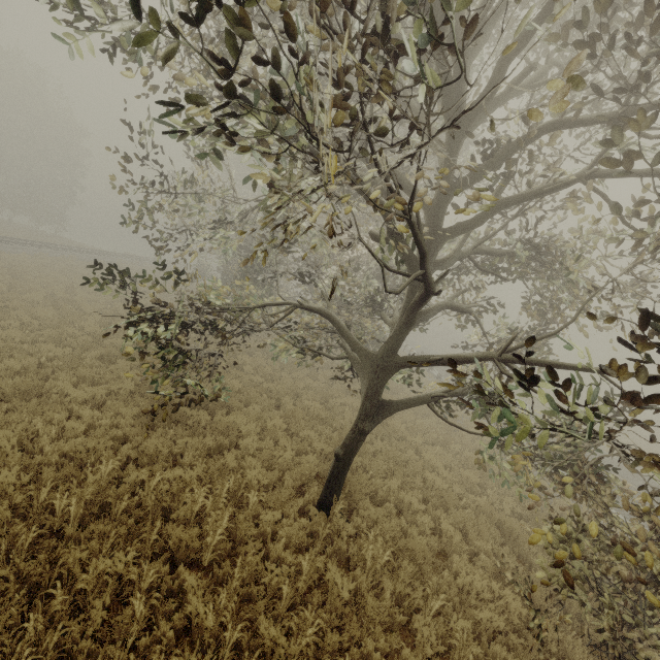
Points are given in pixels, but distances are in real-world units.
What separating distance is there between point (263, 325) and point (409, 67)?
2205 centimetres

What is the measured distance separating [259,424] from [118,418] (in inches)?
138

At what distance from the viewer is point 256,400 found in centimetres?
1129

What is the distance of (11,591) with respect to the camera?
360cm

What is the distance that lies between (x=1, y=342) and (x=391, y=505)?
37.2ft

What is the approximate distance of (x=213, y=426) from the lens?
848 centimetres

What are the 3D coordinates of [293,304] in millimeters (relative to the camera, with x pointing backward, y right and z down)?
(-7453, -827, -571)

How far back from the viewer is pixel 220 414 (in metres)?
9.27

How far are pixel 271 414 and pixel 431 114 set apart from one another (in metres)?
8.95

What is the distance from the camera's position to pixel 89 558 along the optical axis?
175 inches

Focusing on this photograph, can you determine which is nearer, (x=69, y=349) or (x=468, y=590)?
(x=468, y=590)

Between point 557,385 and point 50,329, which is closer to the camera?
point 557,385

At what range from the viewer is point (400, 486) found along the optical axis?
8.82 metres

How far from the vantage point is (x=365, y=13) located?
2.82m

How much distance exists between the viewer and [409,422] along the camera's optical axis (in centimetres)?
1353

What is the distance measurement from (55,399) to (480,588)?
9915 millimetres

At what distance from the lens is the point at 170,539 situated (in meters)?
5.30

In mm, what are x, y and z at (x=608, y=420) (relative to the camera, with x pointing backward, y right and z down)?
(-2781, 2351, 760)

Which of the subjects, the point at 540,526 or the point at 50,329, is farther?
the point at 50,329

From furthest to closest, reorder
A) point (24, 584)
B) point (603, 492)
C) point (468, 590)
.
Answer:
point (468, 590)
point (603, 492)
point (24, 584)

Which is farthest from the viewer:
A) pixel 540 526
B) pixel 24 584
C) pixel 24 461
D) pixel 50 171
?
pixel 50 171

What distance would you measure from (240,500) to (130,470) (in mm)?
2190
